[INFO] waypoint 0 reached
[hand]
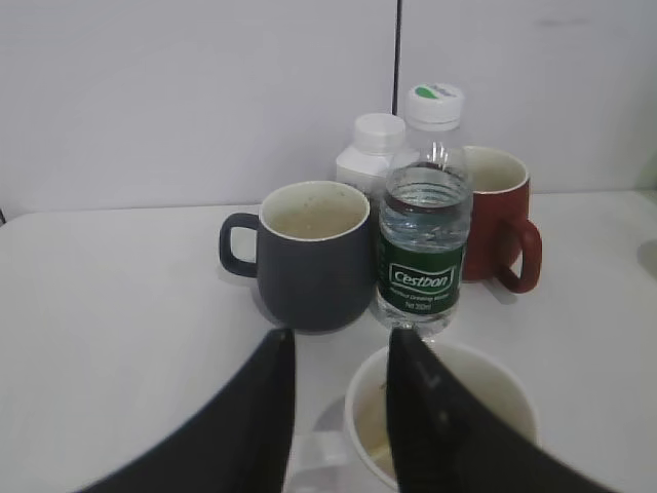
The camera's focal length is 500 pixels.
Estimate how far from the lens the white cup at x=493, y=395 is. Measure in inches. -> 9.3
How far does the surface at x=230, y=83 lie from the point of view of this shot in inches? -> 17.7
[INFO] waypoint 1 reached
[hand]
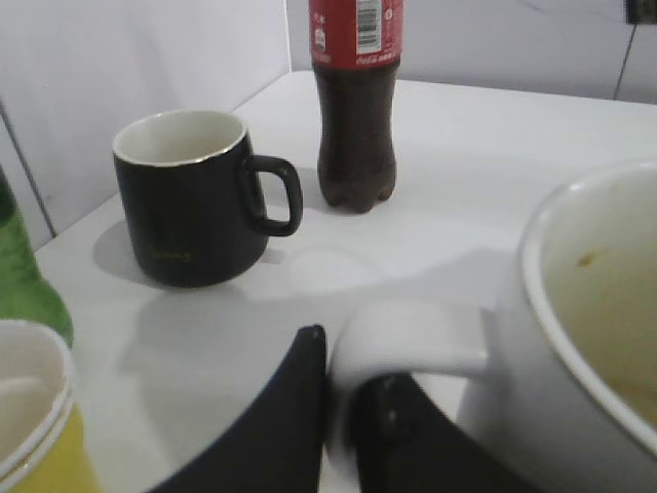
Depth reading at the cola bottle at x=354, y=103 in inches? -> 13.5
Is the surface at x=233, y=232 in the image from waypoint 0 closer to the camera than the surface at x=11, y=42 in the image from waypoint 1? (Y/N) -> N
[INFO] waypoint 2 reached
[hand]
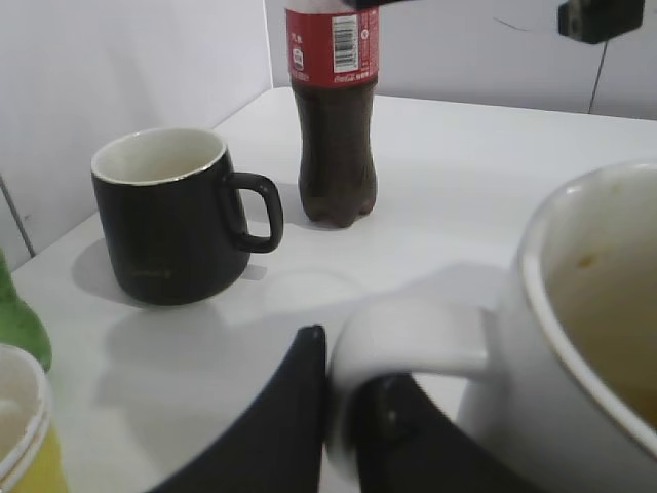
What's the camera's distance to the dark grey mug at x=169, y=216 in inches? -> 11.5
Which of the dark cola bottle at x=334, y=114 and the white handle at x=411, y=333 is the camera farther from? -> dark cola bottle
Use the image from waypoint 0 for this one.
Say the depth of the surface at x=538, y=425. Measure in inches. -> 8.2
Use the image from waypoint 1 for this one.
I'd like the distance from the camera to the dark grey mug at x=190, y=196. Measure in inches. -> 11.5
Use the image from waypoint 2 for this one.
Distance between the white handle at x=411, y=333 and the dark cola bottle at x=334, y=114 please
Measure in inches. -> 10.8
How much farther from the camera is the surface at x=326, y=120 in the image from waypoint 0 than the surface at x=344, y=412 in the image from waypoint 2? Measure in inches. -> 14.8
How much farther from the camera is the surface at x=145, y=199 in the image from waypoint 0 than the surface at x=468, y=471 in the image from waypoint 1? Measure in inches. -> 17.6
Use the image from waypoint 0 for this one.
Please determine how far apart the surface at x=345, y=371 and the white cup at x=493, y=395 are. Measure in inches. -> 4.7
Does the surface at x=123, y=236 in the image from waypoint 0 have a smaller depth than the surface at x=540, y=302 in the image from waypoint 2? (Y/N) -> N
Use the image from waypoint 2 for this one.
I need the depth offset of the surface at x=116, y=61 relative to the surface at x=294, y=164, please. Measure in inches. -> -2.8
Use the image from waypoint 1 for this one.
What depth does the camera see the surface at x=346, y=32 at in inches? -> 12.3
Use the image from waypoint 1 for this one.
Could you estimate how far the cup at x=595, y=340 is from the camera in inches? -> 5.2
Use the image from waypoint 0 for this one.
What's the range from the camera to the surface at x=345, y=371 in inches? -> 13.3
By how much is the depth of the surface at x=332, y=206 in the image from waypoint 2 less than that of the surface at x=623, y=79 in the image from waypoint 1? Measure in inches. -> 7.5
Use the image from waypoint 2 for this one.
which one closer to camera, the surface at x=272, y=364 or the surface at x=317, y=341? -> surface at x=317, y=341
